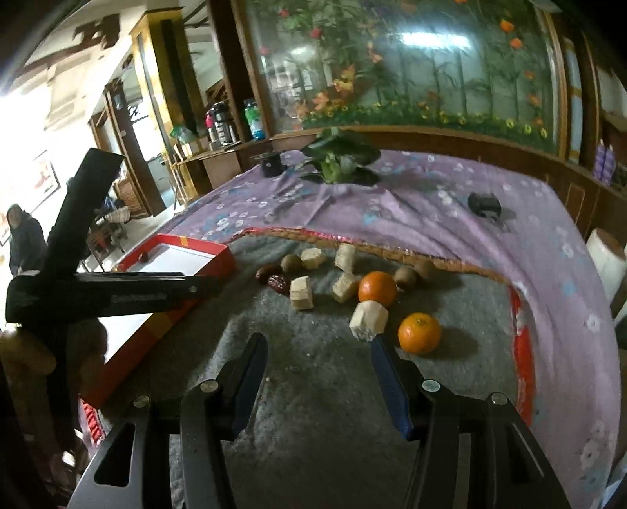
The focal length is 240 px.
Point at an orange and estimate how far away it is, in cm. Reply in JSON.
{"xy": [419, 333], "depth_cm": 16.1}
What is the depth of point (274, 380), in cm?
17.9
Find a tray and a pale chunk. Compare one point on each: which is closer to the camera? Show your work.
Tray: pixel (184, 259), depth ≈ 34.8 cm
Pale chunk: pixel (368, 321), depth ≈ 17.9 cm
Comparison: 17.9 < 34.8
Closer to the camera: pale chunk
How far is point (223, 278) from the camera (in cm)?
28.5
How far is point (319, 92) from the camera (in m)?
1.098
